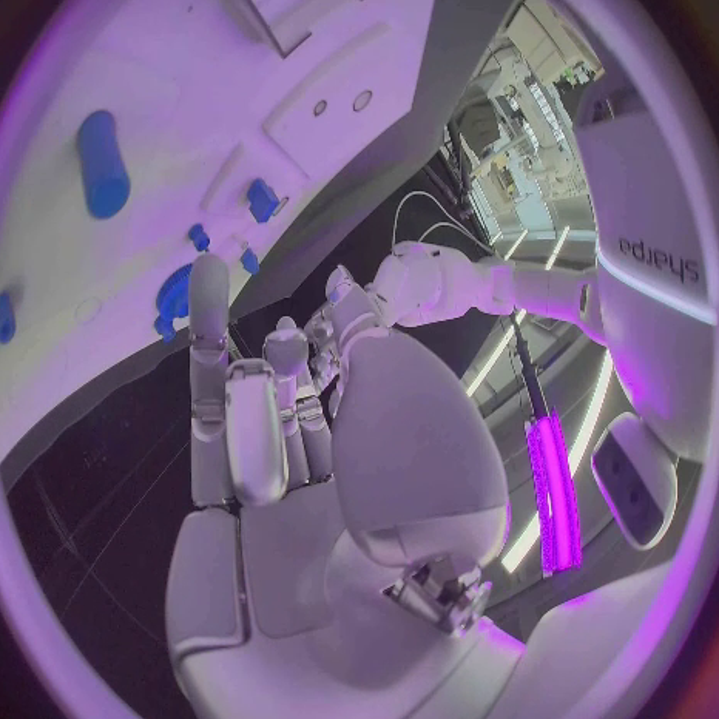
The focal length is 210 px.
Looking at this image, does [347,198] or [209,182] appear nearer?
[209,182]

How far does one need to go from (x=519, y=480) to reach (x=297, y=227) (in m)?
3.147

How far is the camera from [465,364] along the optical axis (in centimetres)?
139.4

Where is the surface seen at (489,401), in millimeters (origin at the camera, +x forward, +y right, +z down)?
(3147, 2223, 578)

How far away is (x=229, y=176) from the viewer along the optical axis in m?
0.109

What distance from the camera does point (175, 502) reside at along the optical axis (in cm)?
45.2

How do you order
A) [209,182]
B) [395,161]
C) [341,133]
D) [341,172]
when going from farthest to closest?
[395,161] > [341,172] > [341,133] > [209,182]

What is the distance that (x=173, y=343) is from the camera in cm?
22.7

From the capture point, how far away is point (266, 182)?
147 millimetres

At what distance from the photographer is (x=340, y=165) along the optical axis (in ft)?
0.728

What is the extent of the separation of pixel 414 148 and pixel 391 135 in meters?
0.168

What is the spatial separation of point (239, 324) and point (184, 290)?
0.896 metres

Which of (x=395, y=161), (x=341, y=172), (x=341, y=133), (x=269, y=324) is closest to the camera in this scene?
(x=341, y=133)

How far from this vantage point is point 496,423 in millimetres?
2704

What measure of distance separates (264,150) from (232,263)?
14.0 centimetres

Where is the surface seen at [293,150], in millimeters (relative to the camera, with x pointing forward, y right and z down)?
(137, -54, -142)

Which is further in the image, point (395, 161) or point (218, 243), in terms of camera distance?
point (395, 161)

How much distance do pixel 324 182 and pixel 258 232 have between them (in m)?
0.102

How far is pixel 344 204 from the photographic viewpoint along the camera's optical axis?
14.60 inches

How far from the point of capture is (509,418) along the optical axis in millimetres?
2552

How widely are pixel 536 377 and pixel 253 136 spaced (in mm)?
827

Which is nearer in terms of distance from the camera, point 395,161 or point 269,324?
point 395,161

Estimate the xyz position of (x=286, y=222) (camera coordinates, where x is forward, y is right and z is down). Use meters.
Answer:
(0.254, -0.100, -0.152)
